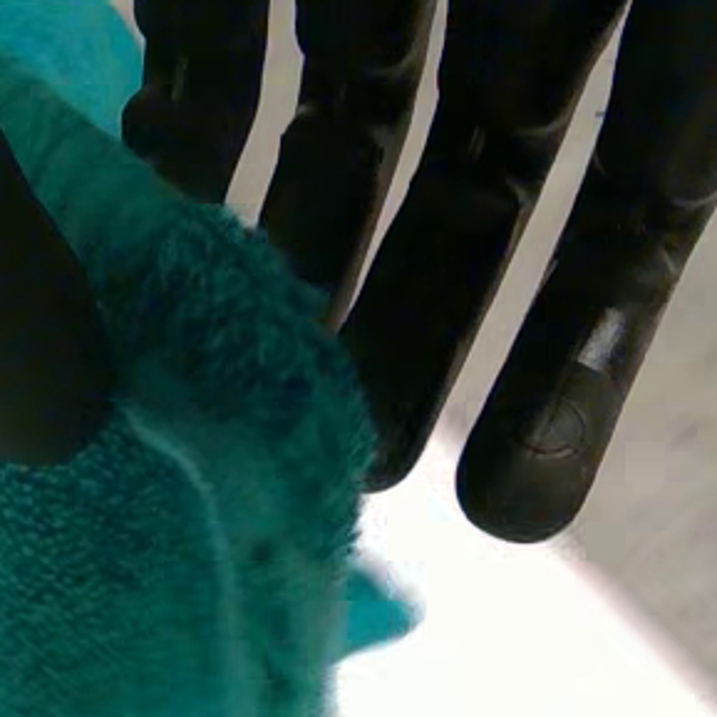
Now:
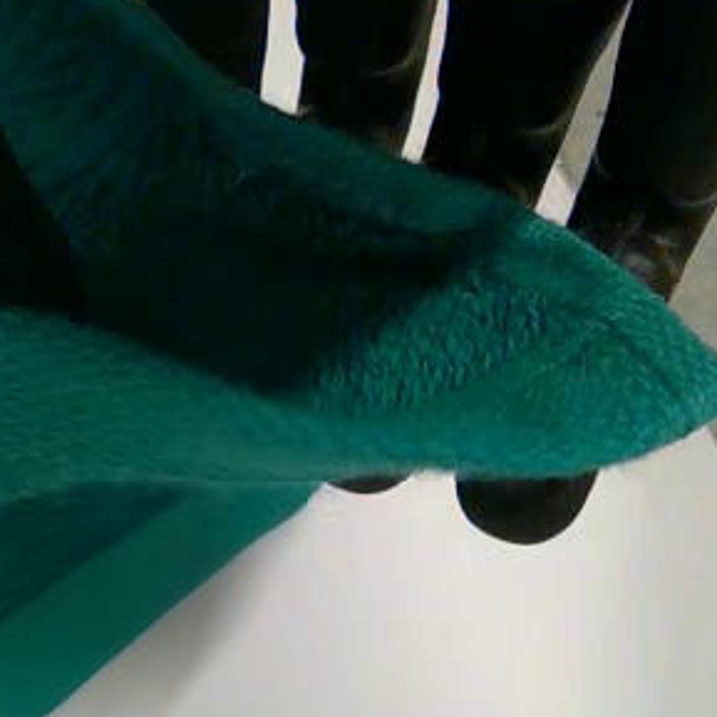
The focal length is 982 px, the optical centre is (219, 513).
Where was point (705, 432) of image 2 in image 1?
[675, 665]
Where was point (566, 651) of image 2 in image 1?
out of view
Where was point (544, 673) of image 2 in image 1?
out of view
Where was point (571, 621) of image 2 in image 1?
out of view
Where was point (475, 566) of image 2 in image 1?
out of view
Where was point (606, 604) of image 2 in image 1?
out of view
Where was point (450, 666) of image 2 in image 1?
out of view
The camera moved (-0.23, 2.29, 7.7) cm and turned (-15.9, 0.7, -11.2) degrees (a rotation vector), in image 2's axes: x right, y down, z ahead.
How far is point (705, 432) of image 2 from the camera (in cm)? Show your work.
In image 1: (675, 665)
Lens distortion: small
Without the rotation = (675, 665) rotated by (15.9, -0.7, 11.2) degrees = (642, 475)
Disparity in x = 642 - 705 = -63 px
Pixels from centre = 642 - 219 = 423 px
Depth = (focal length * move right - pixels from centre * move ahead) / disparity = (982 * (-0.23) - 423 * 7.7) / (-63) = (-225.86 - 3257.1) / (-63) = -3482.96 / (-63) = 55.3 cm
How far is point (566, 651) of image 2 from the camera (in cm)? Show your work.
In image 1: out of view, so can't triangulate
Depth by eye ~ 31.0 cm
